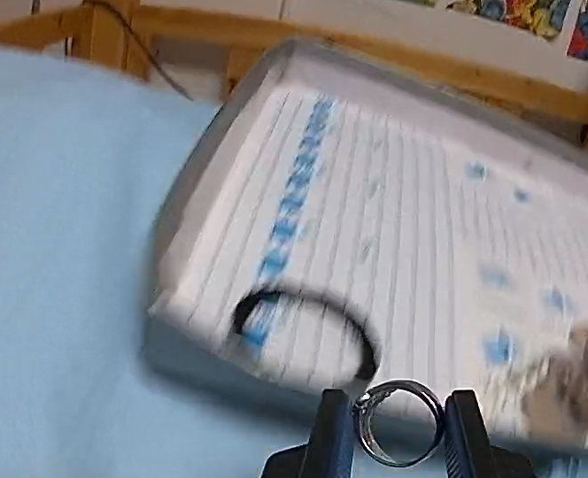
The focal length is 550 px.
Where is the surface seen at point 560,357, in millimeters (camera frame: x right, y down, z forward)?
(122, 55, 228)

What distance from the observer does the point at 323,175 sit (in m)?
0.29

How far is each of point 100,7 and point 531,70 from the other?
2.781 ft

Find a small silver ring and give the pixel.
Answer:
(398, 434)

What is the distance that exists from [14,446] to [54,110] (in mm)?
172

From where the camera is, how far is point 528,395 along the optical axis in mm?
212

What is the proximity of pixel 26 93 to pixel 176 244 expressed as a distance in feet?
0.49

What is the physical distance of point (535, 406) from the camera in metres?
0.20

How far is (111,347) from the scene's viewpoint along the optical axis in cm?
19.2

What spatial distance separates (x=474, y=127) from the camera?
0.37 m

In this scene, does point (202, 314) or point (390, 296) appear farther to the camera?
point (390, 296)

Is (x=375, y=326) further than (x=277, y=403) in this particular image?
Yes

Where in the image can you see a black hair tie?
(358, 327)

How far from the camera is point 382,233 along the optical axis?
267 millimetres

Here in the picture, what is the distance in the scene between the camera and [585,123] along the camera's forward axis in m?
0.97

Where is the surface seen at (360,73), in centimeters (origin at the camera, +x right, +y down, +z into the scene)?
(4.3, -11.3, 36.0)

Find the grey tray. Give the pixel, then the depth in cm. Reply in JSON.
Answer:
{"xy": [194, 352], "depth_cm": 17.2}

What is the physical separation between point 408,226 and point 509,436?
0.433 ft

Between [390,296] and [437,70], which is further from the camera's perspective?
[437,70]

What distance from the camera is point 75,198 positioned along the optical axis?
0.23 meters
